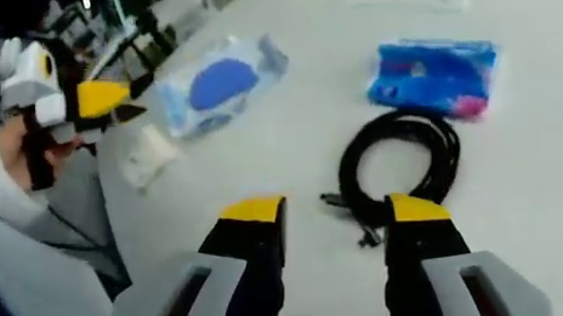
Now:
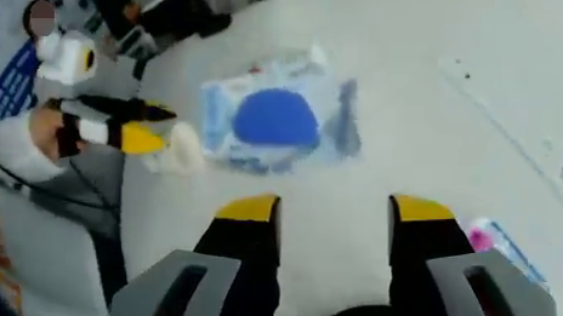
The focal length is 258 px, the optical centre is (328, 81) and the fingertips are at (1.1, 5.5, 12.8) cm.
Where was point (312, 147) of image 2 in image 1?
[255, 82]
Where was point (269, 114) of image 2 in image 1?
[215, 79]
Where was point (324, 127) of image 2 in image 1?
[257, 67]
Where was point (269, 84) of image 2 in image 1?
[208, 62]
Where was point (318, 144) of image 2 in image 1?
[258, 79]
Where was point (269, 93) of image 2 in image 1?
[211, 67]
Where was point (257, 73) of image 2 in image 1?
[197, 60]
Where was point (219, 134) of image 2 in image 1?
[181, 115]
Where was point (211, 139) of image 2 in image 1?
[176, 120]
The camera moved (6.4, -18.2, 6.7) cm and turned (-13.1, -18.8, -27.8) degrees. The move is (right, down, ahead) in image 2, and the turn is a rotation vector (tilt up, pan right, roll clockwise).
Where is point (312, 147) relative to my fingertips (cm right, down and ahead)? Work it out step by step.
Match in image 1: (255, 82)
Lens distortion: small
With the camera's turn undone = (255, 82) rotated by (13.1, 18.8, 27.8) degrees = (360, 10)
Shift in y = 10 - 147 = -137 px
Pixels from centre = 10 - 81 = -71 px
Depth = (focal length * move down - pixels from centre * move ahead) / shift = (258 * (-18.2) - (-71) * 6.7) / (-137) = (-4695.6 - (-475.7)) / (-137) = -4219.9 / (-137) = 30.8 cm
Right of the camera ~ -2.0 cm
Down from the camera ~ 8.1 cm
From the fingertips = (right, down, depth) - fingertips = (-2.0, 8.1, 30.8) - (1.1, 5.5, 12.8) = (-3.1, 2.6, 18.0) cm
Between the fingers? no
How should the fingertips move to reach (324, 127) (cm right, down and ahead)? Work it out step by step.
Match in image 1: (257, 67)
Lens distortion: small
With the camera's turn undone = (257, 67) rotated by (13.1, 18.8, 27.8) degrees = (369, -3)
Shift in y = -3 - 127 = -130 px
Pixels from centre = -3 - 81 = -84 px
Depth = (focal length * move down - pixels from centre * move ahead) / shift = (258 * (-18.2) - (-84) * 6.7) / (-130) = (-4695.6 - (-562.8)) / (-130) = -4132.8 / (-130) = 31.8 cm
Right of the camera = (x - centre x) * depth / focal length = (324 - 328) * 31.8 / 258 = -0.5 cm
Down from the camera = (y - centre y) * depth / focal length = (127 - 81) * 31.8 / 258 = 5.7 cm
From the fingertips = (right, down, depth) - fingertips = (-0.5, 5.7, 31.8) - (1.1, 5.5, 12.8) = (-1.6, 0.2, 19.0) cm
Between the fingers? no
